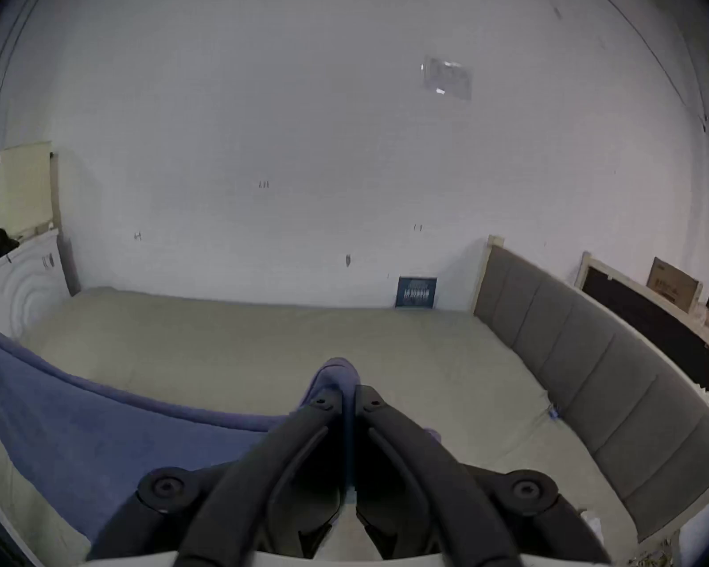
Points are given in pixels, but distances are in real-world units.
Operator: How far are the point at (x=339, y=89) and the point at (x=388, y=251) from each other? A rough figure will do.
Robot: Roughly 67 cm.
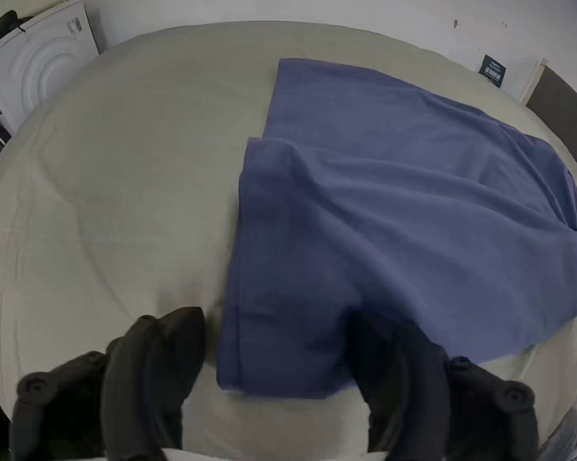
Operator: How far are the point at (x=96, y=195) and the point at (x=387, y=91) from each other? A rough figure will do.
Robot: Roughly 37 cm.
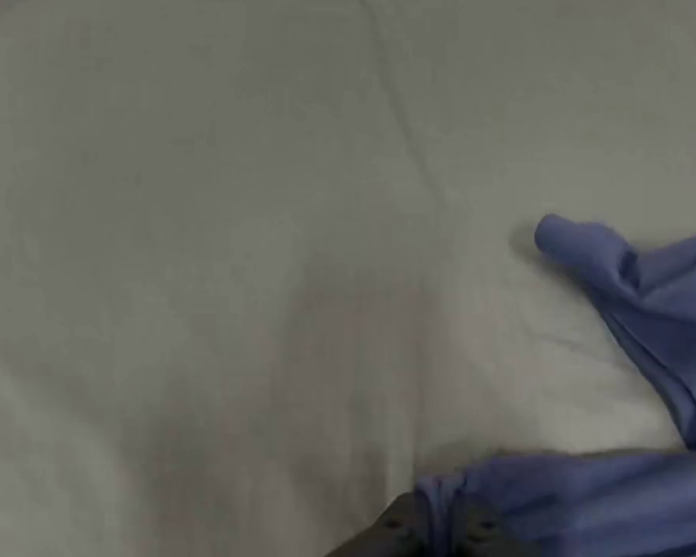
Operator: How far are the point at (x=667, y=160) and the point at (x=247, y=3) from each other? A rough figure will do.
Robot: Roughly 28 cm.
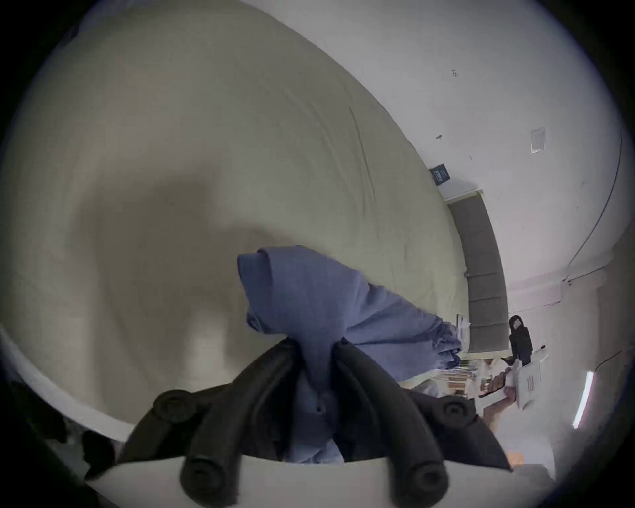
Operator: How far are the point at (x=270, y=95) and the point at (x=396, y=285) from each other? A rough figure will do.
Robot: Roughly 37 cm.
